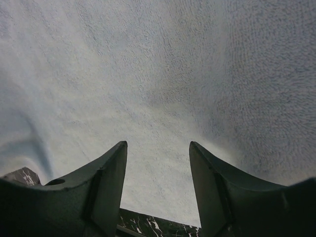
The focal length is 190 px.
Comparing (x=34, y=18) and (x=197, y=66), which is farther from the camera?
(x=34, y=18)

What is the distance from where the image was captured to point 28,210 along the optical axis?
0.143 feet

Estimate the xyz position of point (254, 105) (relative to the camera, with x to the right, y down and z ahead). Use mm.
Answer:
(68, -11, 138)

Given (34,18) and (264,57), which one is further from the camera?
(34,18)

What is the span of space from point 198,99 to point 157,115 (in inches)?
1.84

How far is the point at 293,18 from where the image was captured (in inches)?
4.16

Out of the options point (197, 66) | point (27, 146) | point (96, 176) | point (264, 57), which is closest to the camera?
point (96, 176)

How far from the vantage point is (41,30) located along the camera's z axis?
21.6 cm

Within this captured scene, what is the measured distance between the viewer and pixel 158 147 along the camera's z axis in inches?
8.18

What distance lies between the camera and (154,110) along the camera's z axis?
187 mm

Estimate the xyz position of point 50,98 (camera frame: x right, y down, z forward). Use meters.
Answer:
(-0.156, -0.032, 0.272)

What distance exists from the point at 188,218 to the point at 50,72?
0.253m

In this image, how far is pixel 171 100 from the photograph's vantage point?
0.564 ft

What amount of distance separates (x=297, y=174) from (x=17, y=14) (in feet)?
1.074

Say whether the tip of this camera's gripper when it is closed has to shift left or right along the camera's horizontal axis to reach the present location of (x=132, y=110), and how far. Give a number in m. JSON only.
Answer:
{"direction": "left", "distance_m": 0.026}

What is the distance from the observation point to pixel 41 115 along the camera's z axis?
309 mm

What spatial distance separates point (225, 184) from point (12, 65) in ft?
1.117

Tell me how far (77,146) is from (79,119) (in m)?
0.057

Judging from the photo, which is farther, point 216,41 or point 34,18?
point 34,18

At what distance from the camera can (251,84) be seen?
5.21 inches

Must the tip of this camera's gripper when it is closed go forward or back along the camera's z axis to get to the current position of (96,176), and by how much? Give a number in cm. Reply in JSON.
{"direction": "back", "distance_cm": 6.8}

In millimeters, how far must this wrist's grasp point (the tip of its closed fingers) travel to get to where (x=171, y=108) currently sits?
42

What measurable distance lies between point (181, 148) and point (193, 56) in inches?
3.52

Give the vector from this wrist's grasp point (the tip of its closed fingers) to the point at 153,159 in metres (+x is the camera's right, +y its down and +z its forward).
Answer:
(-0.006, 0.025, 0.072)

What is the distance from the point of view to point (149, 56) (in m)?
0.163

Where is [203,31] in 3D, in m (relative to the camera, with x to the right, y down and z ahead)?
(0.030, -0.061, 0.132)

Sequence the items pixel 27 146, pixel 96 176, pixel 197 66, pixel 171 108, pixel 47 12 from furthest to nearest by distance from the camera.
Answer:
1. pixel 27 146
2. pixel 47 12
3. pixel 171 108
4. pixel 197 66
5. pixel 96 176
